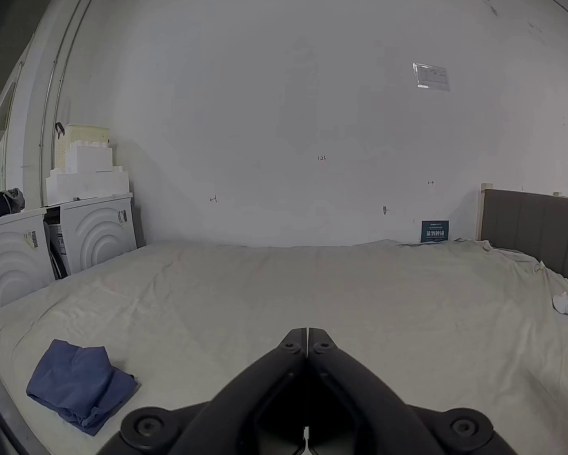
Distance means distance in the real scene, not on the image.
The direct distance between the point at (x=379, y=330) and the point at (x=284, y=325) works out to 22 centimetres.
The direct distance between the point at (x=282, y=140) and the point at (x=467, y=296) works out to 110 centimetres.
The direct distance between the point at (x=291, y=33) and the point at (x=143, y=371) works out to 163 centimetres.
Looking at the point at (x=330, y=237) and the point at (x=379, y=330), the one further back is the point at (x=330, y=237).
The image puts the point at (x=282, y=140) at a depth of 120 centimetres.
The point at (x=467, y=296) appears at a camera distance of 50 centimetres.
